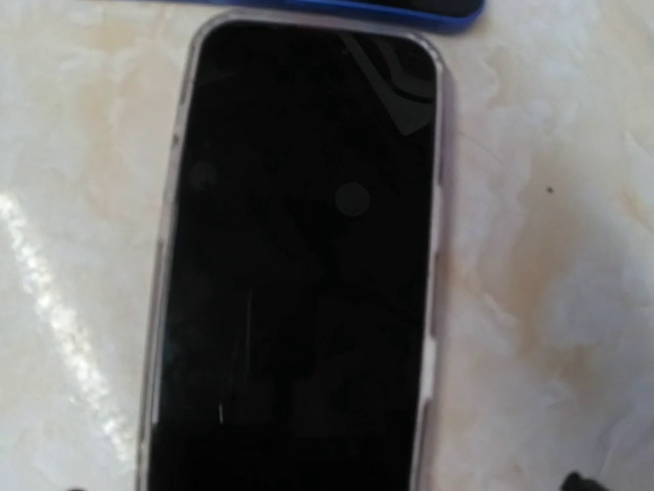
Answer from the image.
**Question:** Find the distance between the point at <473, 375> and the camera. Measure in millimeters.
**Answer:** In camera coordinates, the point at <473, 375> has a depth of 146 millimeters.

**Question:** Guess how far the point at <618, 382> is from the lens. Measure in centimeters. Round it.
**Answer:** Looking through the camera, the point at <618, 382> is about 15 centimeters away.

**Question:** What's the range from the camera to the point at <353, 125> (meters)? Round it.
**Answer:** Relative to the camera, the point at <353, 125> sits at a depth of 0.14 meters.

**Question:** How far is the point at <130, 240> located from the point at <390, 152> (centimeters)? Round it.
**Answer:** The distance of the point at <130, 240> from the point at <390, 152> is about 8 centimeters.

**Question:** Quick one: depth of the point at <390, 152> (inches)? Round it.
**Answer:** Looking through the camera, the point at <390, 152> is about 6 inches away.

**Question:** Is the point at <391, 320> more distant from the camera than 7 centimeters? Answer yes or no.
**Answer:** Yes

